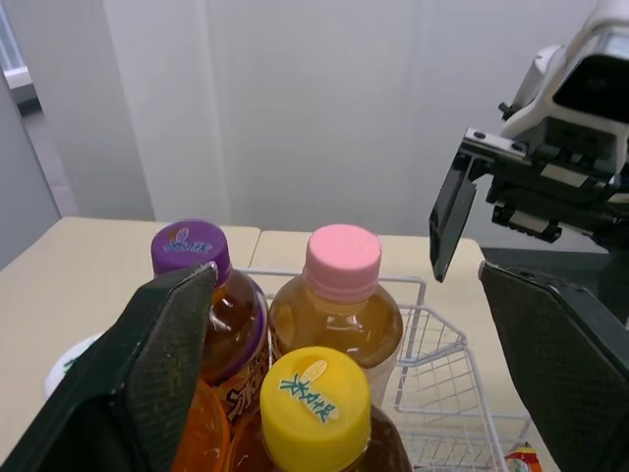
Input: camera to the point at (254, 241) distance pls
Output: About 648 mm from the camera.
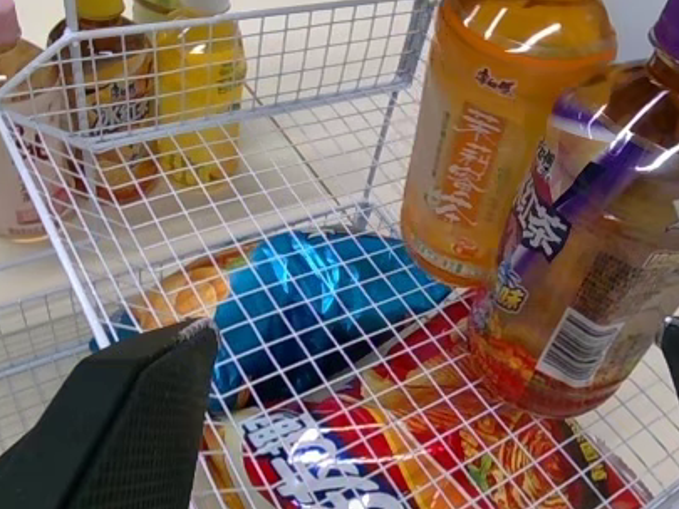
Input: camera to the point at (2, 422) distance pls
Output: About 370 mm from the camera.
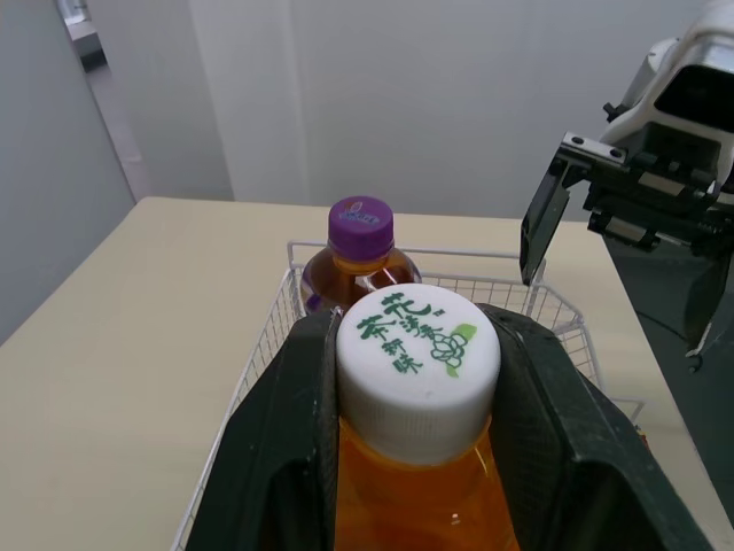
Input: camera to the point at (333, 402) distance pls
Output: About 79 mm from the camera.
